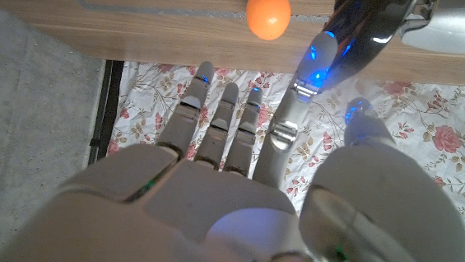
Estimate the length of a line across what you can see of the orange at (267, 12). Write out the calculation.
Real span ≈ 6.9 cm
Opposite edges: (246, 12), (290, 12)
Span in pixels = 290 − 246 = 44 px
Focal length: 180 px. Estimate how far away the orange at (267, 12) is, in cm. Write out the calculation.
Depth = focal length × real span / span in pixels = 180 × 6.9 / 44 = 28.2 cm
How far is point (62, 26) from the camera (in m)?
0.462
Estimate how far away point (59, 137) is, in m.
0.564
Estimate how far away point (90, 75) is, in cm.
64.0
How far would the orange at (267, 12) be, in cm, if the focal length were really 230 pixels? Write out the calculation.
Depth = focal length × real span / span in pixels = 230 × 6.9 / 44 = 36.1 cm
